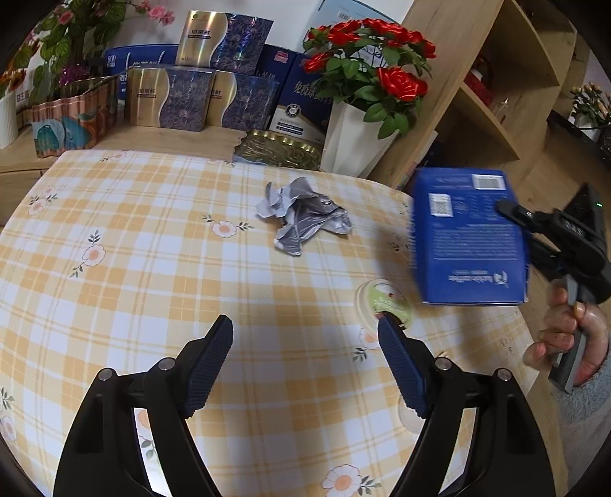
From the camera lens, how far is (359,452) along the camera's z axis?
0.15 m

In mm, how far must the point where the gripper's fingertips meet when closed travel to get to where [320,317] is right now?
122

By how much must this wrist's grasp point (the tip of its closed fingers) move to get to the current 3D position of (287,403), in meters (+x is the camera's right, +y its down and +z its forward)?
(-0.014, 0.093, 0.043)

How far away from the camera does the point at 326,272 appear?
294 mm

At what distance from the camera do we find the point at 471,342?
309 millimetres

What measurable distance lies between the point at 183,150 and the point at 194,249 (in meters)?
0.31

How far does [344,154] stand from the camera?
1.603 ft

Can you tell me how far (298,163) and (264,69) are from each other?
0.970ft

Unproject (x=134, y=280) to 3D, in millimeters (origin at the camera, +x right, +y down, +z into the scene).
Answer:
(-168, 26, 188)

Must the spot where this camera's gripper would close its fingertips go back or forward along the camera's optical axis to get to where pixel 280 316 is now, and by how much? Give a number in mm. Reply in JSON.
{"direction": "forward", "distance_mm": 99}

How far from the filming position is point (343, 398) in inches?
7.54

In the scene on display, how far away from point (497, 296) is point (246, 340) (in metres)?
0.24

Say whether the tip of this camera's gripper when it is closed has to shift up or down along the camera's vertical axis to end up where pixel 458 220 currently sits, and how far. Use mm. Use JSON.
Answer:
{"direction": "up", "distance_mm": 70}

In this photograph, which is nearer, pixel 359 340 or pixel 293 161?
pixel 359 340

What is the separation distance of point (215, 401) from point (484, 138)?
1017 mm

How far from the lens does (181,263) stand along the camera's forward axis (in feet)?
0.74

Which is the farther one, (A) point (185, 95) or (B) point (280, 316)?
(A) point (185, 95)

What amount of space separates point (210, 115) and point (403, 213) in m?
0.56

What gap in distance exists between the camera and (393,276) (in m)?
0.34

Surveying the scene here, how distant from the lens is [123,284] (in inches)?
7.10

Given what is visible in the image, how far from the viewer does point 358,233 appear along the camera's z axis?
0.38 metres

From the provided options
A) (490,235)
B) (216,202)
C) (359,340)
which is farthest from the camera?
(216,202)

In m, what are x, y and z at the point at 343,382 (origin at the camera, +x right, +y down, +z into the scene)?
(0.039, 0.125, 0.203)

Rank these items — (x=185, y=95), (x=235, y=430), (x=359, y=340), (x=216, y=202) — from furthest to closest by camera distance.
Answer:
(x=185, y=95) → (x=216, y=202) → (x=359, y=340) → (x=235, y=430)

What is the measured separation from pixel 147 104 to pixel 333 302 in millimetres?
616

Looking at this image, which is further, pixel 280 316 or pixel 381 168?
pixel 381 168

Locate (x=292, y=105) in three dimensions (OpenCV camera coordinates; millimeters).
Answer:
(-33, -428, 580)
